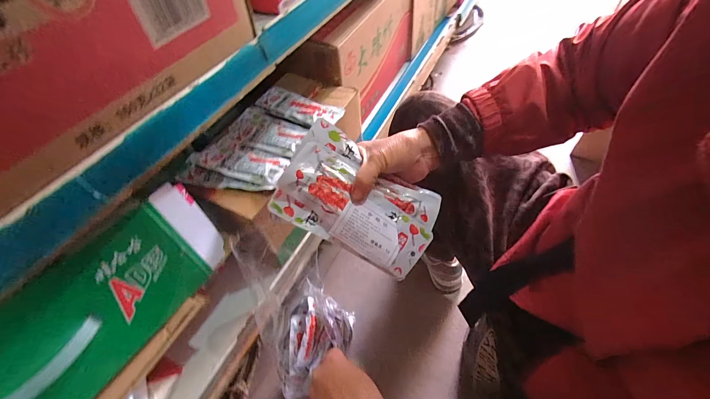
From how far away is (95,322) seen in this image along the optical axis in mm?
350

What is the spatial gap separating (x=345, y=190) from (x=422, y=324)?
49.8 cm

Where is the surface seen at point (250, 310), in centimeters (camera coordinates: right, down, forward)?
(-18.8, 19.9, 55.7)

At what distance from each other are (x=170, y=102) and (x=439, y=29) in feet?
3.222

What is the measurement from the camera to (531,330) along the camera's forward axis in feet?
0.939

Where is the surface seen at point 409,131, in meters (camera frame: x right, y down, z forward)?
(0.063, -0.077, 0.354)

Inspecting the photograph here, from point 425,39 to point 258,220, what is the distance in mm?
875

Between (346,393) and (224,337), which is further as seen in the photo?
(224,337)

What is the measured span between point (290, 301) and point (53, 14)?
20.00 inches

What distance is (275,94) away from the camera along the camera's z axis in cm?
62.2

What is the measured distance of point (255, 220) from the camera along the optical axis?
1.524 ft

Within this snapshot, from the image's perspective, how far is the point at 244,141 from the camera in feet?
1.824

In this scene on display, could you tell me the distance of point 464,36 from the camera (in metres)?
1.379

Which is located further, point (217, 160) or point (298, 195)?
point (217, 160)

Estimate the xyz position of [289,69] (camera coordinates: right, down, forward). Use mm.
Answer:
(-143, -283, 674)

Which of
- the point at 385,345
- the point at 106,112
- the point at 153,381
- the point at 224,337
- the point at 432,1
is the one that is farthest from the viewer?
the point at 432,1

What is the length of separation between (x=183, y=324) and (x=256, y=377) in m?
0.304

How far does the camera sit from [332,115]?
578 mm

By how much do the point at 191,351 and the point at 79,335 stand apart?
0.210 meters

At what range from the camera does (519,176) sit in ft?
1.340

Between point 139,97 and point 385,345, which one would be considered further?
point 385,345

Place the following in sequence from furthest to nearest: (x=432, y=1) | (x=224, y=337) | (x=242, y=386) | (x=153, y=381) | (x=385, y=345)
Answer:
(x=432, y=1) > (x=385, y=345) > (x=242, y=386) > (x=224, y=337) > (x=153, y=381)

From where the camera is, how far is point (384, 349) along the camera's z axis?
680 millimetres
